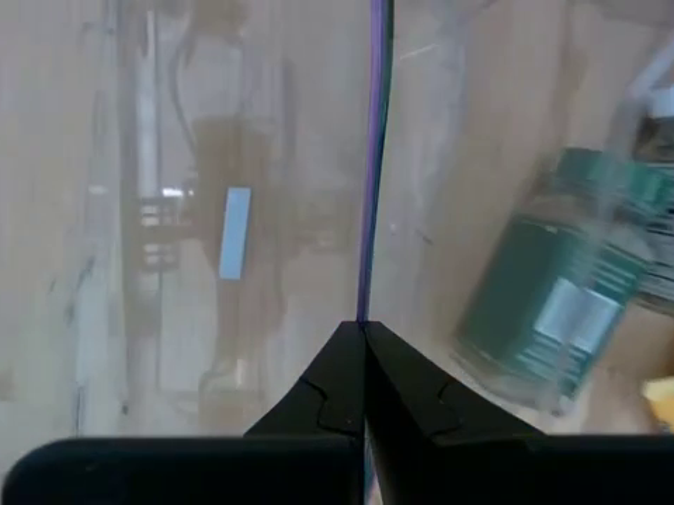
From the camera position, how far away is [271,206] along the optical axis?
7.33 inches

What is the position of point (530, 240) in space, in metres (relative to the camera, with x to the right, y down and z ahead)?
(0.080, -0.005, 0.193)

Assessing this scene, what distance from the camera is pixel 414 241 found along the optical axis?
0.205m

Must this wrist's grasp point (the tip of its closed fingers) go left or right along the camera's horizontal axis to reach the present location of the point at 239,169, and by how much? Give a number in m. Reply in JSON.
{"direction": "left", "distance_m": 0.043}

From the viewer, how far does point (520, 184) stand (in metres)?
0.211

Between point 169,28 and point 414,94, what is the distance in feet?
0.323

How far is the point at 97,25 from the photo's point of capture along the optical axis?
15.7cm

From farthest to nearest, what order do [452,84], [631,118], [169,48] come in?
[631,118] → [452,84] → [169,48]

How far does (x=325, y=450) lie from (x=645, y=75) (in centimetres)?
24.6

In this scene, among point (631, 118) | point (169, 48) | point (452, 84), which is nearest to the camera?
point (169, 48)

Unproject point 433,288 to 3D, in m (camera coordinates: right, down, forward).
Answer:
(0.044, 0.017, 0.212)

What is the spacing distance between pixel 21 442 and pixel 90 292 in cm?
7.4

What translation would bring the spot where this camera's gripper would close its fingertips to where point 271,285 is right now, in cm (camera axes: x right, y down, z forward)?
(-3.3, -0.6, 8.4)

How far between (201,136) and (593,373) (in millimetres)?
228

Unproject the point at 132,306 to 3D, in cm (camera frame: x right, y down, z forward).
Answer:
(-8.4, 2.2, 18.2)

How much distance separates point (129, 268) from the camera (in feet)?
0.586

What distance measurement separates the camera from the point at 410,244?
0.671 ft

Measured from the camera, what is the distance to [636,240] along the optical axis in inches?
7.11

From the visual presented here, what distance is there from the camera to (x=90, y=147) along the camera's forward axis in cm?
16.6

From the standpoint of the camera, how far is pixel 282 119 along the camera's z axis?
180mm

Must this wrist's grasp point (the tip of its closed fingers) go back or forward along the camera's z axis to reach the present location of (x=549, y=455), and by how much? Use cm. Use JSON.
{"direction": "back", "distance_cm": 7.4}

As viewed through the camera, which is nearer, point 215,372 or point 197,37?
point 197,37

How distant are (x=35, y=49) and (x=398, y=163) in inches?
5.60

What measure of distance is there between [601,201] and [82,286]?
0.671ft

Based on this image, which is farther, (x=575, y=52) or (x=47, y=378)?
(x=575, y=52)

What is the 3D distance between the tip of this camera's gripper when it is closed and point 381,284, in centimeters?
9.7
